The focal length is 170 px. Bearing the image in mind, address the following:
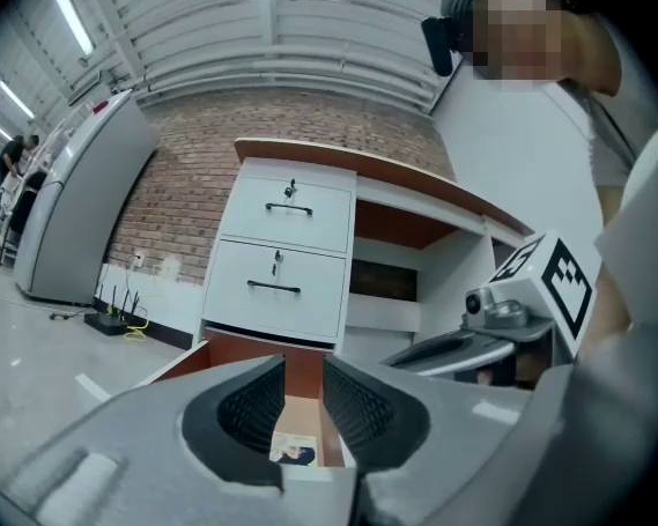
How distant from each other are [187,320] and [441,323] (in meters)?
1.236

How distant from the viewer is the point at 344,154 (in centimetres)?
42.5

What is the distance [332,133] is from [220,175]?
935 mm

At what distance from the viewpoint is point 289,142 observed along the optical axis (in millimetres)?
396

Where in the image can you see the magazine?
[294,450]

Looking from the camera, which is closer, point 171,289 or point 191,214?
point 171,289

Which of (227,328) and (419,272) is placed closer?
(227,328)

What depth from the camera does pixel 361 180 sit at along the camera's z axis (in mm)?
488

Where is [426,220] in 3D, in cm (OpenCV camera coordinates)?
(38.1, -16.8, 64.3)

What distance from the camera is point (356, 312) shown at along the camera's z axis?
30.95 inches

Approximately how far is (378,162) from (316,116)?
1.371 meters

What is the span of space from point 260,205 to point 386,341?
0.842 metres

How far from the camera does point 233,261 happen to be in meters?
0.357

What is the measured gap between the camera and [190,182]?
96.4 cm

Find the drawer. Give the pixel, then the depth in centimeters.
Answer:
(289, 367), 34.4 centimeters

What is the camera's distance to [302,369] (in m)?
0.347

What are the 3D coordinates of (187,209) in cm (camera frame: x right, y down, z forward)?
(-91.5, -36.4, 91.2)

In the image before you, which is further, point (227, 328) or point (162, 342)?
point (162, 342)

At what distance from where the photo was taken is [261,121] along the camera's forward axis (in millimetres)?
1200
